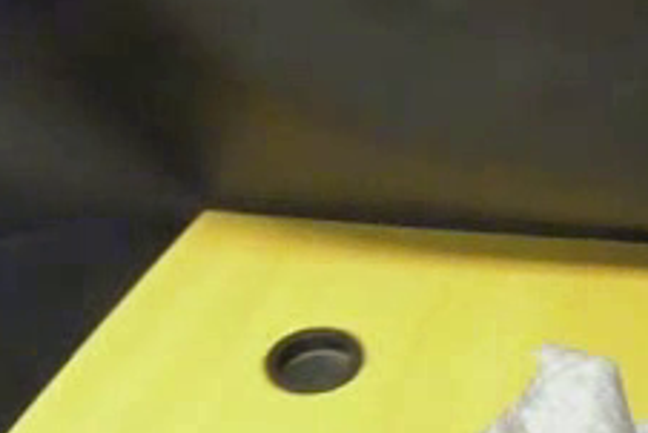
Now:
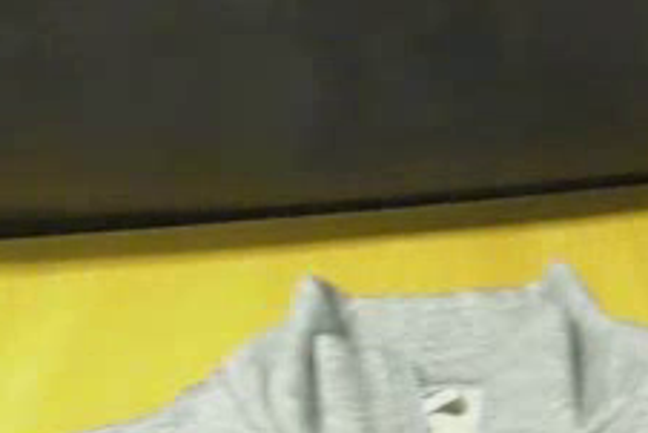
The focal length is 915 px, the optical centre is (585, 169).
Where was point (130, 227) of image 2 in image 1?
[587, 238]
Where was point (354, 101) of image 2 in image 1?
out of view
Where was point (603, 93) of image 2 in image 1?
out of view
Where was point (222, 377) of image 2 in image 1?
out of view
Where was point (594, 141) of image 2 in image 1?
out of view
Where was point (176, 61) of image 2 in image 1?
out of view
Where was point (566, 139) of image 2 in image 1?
out of view
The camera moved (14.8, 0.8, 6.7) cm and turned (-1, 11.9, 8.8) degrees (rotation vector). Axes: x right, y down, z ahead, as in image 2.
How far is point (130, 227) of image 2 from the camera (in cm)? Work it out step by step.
Match in image 1: (587, 238)
Lens distortion: too large to triangulate
Estimated depth ≈ 46.2 cm
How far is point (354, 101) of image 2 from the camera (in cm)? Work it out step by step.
Match in image 1: out of view, so can't triangulate
Estimated depth ≈ 43.7 cm
